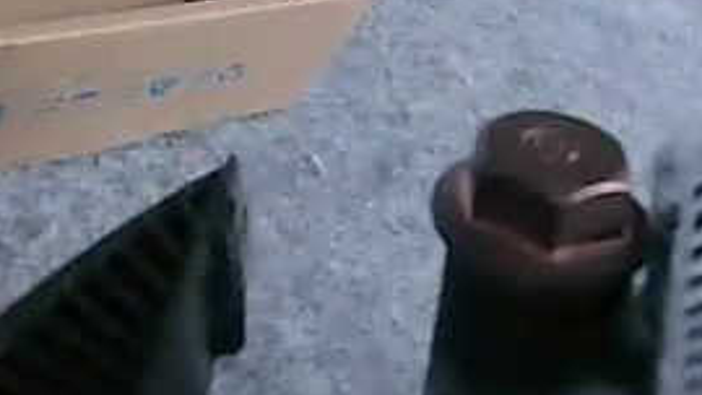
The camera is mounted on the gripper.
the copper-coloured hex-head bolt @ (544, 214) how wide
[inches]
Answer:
0.8 inches
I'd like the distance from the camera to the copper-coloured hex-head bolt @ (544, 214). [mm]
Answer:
114 millimetres
